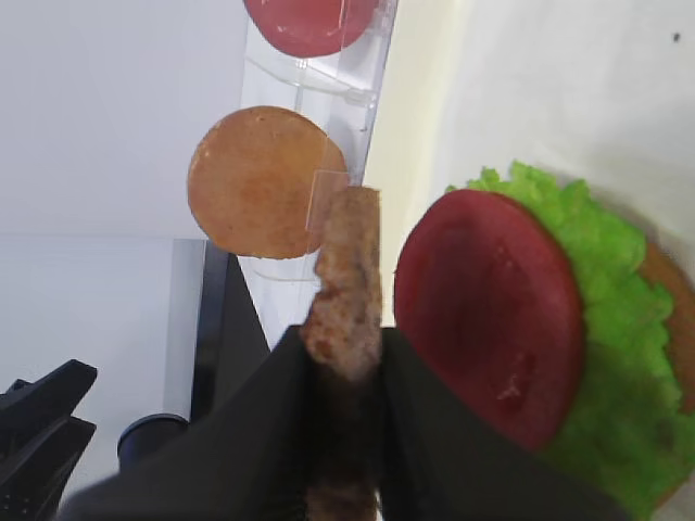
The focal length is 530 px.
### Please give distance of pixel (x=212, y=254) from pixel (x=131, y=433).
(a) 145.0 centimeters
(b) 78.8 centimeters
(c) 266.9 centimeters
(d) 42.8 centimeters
(d) 42.8 centimeters

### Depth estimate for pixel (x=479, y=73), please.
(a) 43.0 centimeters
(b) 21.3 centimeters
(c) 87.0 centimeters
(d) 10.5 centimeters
(b) 21.3 centimeters

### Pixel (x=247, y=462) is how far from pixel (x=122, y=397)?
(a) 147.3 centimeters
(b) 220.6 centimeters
(a) 147.3 centimeters

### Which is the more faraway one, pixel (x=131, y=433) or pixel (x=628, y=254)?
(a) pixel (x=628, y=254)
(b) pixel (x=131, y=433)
(b) pixel (x=131, y=433)

